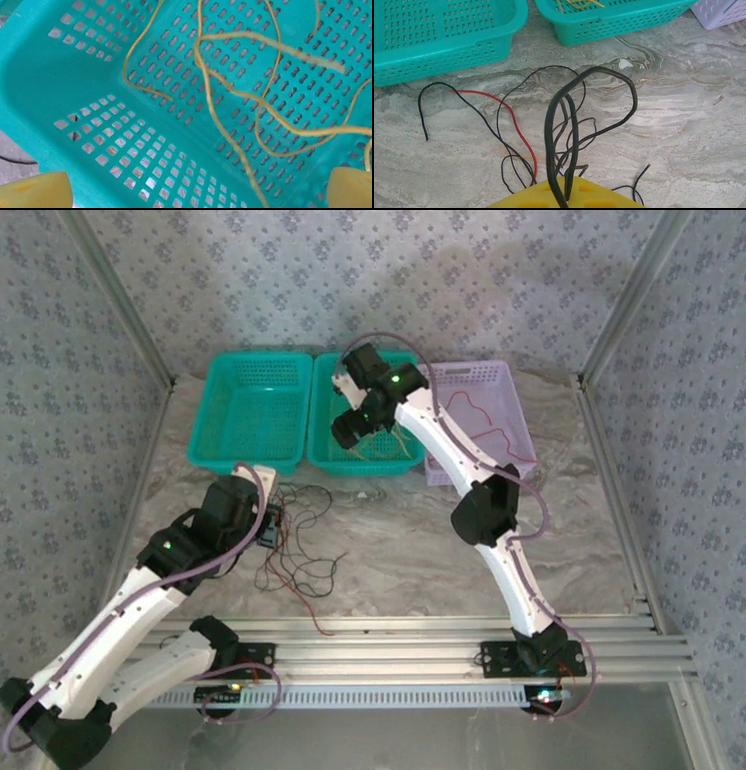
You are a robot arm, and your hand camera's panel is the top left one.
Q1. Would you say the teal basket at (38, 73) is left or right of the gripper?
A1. left

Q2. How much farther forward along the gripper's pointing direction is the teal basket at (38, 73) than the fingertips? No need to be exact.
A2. 8 centimetres

